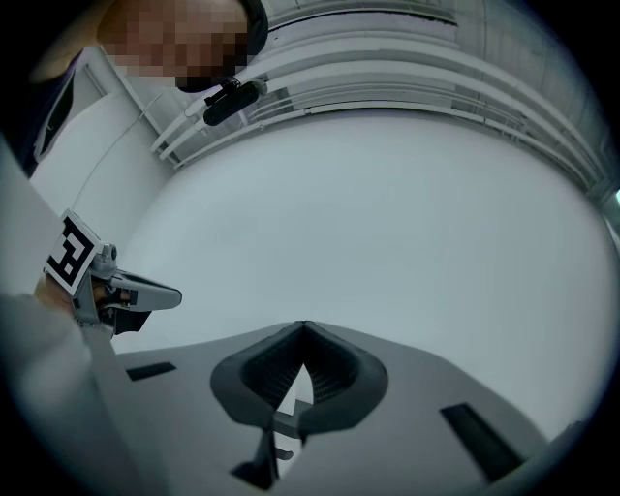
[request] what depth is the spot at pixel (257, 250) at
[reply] The depth is 39.1 cm.
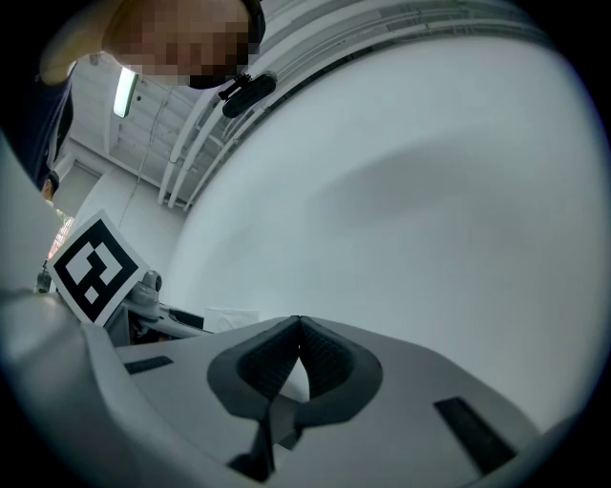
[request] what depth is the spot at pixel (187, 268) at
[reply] The depth is 58.4 cm.
